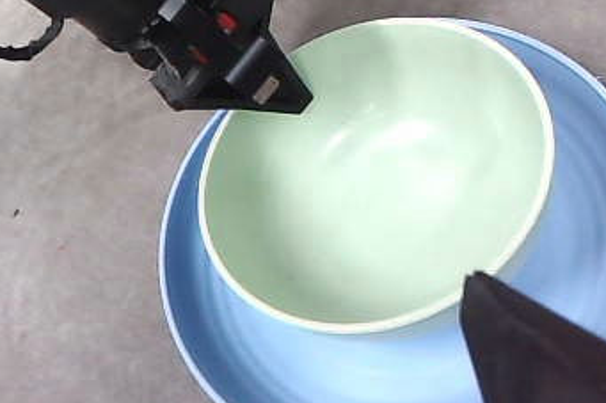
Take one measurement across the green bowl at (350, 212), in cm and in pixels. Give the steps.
Actual size ≈ 13.6 cm
Opposite edges: (250, 301), (510, 54)
Apparent size = √((510 - 250)² + (301 - 54)²) = 359 px
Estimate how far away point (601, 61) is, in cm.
35.4
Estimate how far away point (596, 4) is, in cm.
37.0
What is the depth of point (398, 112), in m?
0.35
